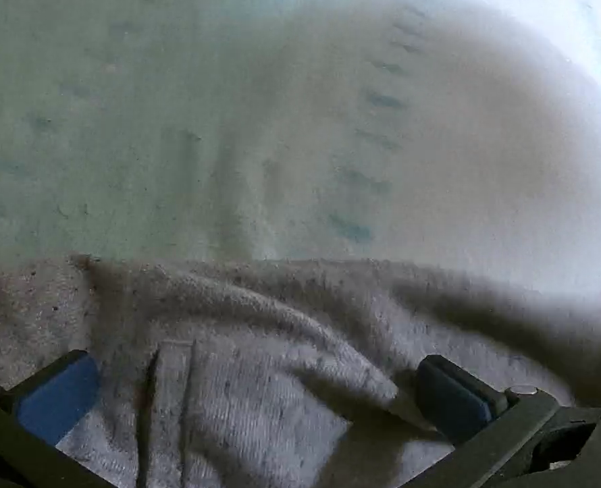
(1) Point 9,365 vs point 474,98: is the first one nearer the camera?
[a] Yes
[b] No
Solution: a
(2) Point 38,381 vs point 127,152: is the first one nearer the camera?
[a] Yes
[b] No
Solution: a
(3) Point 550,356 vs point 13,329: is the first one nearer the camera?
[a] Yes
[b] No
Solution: b
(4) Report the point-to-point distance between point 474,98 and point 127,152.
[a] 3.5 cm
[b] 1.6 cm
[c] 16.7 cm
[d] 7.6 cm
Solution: c
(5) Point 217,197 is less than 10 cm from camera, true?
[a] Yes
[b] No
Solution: b
